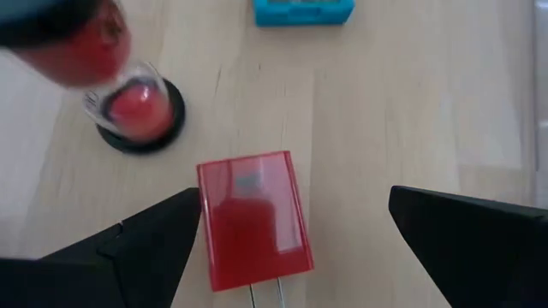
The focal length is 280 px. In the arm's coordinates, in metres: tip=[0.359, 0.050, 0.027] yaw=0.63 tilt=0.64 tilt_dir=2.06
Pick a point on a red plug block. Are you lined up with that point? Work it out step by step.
Red plug block: pixel (253, 217)
Where the gripper would land if it went straight down: (291, 203)
Offset right in the image ≈ -0.018 m
Offset up in the image ≈ -0.007 m
Image right, in the arm's axes = (cos(yaw), sin(yaw)) = (cos(0.63), sin(0.63)) = (0.808, 0.589)
Image up, in the arm's axes = (-sin(yaw), cos(yaw)) = (-0.589, 0.808)
Move = offset right × image right + offset up × image up = -0.018 × (0.808, 0.589) + (-0.007) × (-0.589, 0.808) = (-0.010, -0.016) m
Goal = tip + move = (0.359, 0.050) + (-0.010, -0.016) = (0.349, 0.034) m
Length of the move = √((-0.010)² + (-0.016)²) = 0.019 m
Lined up (within 0.02 m)? 0.019 < 0.02, so yes
